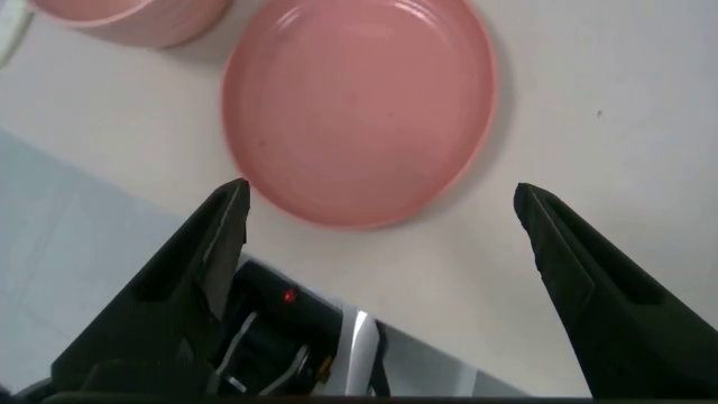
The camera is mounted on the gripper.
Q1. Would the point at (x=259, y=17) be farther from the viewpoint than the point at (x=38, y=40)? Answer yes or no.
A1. No

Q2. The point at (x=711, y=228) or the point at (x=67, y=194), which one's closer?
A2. point at (x=711, y=228)

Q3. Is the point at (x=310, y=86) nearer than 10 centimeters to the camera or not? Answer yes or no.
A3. No

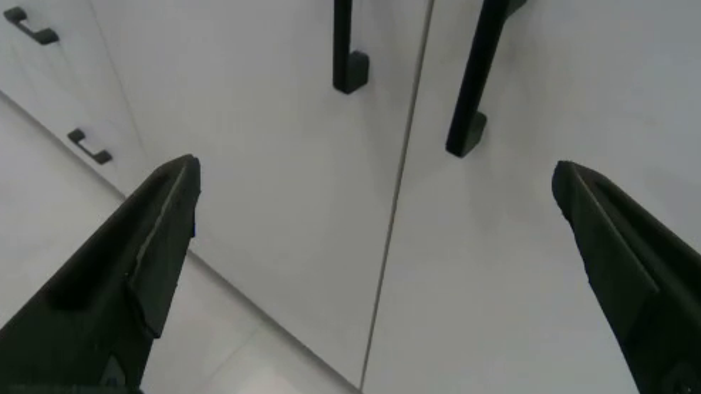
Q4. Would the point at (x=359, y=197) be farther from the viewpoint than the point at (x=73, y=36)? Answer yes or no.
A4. No

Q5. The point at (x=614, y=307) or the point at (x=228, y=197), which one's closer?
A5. point at (x=614, y=307)

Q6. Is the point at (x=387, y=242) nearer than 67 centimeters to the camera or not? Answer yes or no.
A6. Yes

